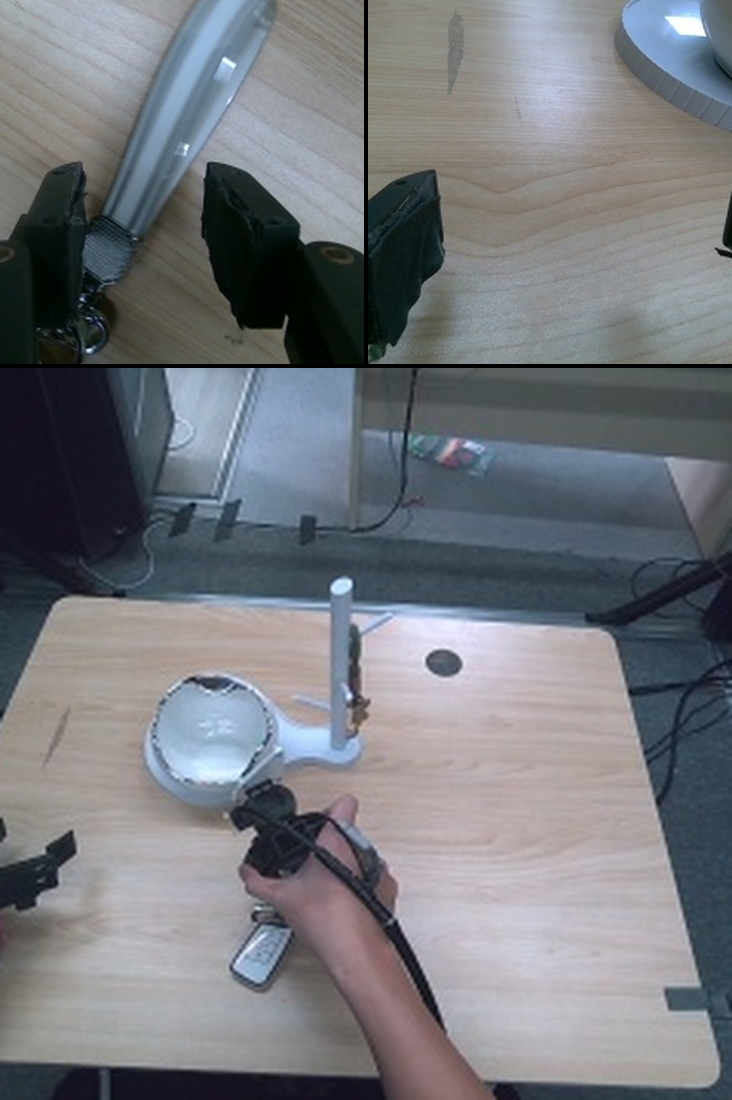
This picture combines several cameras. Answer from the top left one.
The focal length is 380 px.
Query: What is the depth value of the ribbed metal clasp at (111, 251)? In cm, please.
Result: 11.2 cm
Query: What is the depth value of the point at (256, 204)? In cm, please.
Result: 8.1 cm
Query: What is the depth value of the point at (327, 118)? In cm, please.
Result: 12.7 cm
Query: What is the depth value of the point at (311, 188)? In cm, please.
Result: 12.8 cm
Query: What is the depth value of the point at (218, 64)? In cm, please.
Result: 11.0 cm
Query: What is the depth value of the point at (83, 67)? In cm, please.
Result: 11.1 cm
